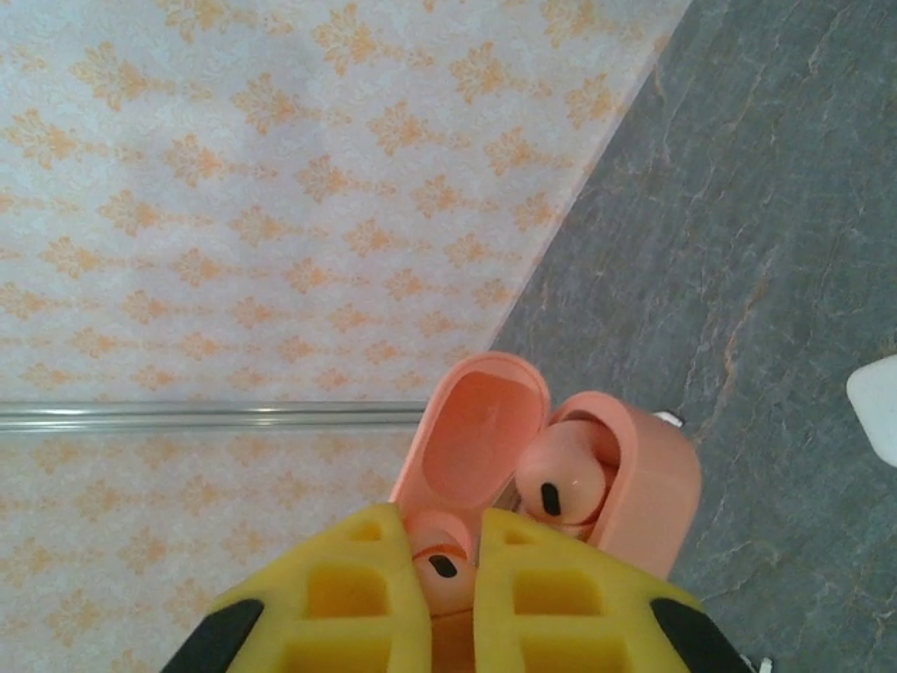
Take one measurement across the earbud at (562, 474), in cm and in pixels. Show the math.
Actual size ≈ 1.4 cm
Opposite edges: (514, 479), (602, 470)
Apparent size = √((602 - 514)² + (479 - 470)²) = 88 px
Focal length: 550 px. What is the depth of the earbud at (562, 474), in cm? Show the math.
Depth = focal length · actual size / apparent size = 550 · 1.4 / 88 = 8.8 cm
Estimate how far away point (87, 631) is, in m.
0.63
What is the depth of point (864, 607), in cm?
32.9
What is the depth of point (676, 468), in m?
0.09
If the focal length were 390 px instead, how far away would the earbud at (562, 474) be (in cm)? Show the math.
Depth = focal length · actual size / apparent size = 390 · 1.4 / 88 = 6.2 cm
